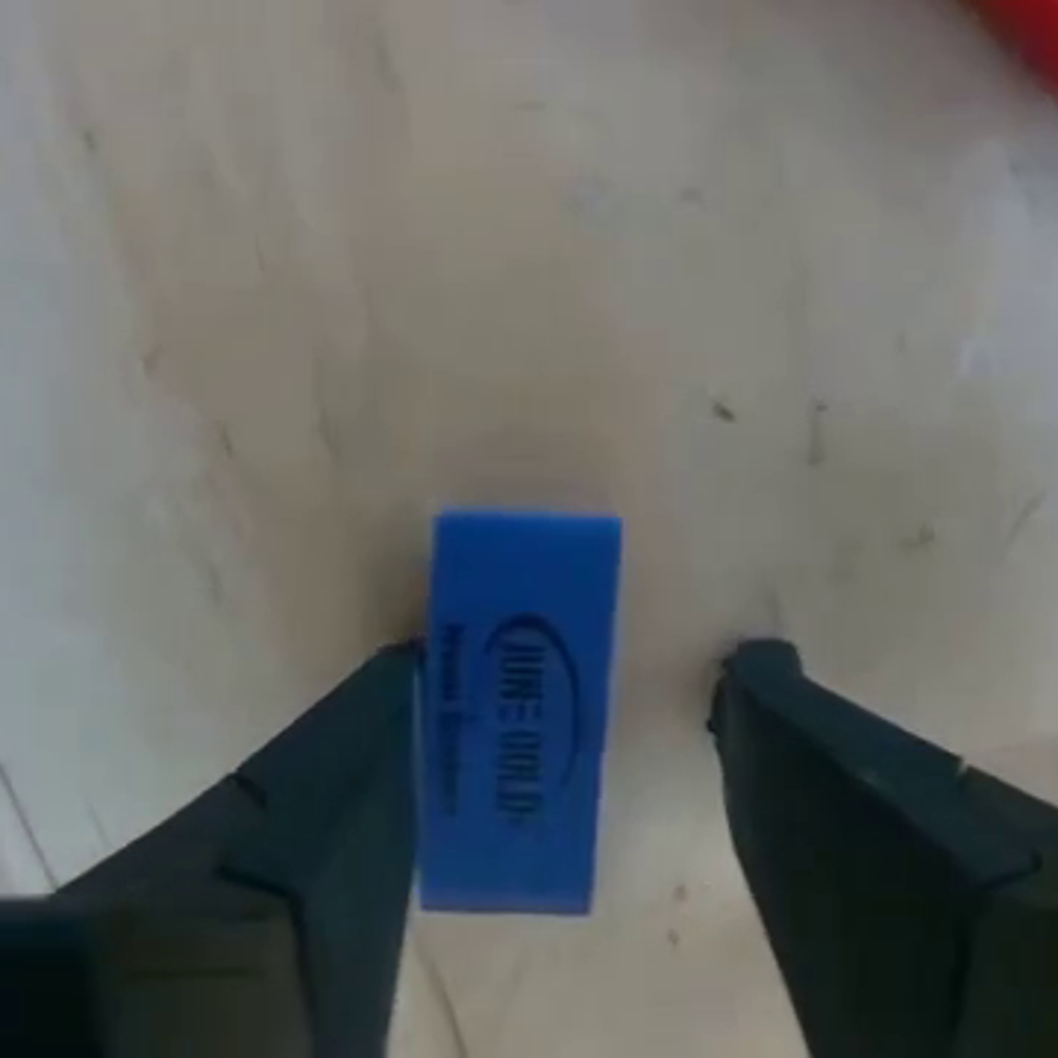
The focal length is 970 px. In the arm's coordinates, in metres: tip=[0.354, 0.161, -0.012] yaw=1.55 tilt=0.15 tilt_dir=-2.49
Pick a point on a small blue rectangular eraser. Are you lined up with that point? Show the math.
Small blue rectangular eraser: pixel (524, 709)
Where the gripper would land: (593, 695)
Error right in the picture ≈ -0.006 m
Error up in the picture ≈ 0.006 m
Picture right, in the arm's axes = (cos(yaw), sin(yaw)) = (cos(1.55), sin(1.55)) = (0.021, 1.000)
Picture up, in the arm's axes = (-sin(yaw), cos(yaw)) = (-1.000, 0.021)
Move = error right × picture right + error up × picture up = -0.006 × (0.021, 1.000) + 0.006 × (-1.000, 0.021) = (-0.006, -0.006) m
Target = tip + move = (0.354, 0.161) + (-0.006, -0.006) = (0.348, 0.155) m
Length of the move = √((-0.006)² + (-0.006)²) = 0.008 m
Lined up (within 0.02 m)? 0.008 < 0.02, so yes
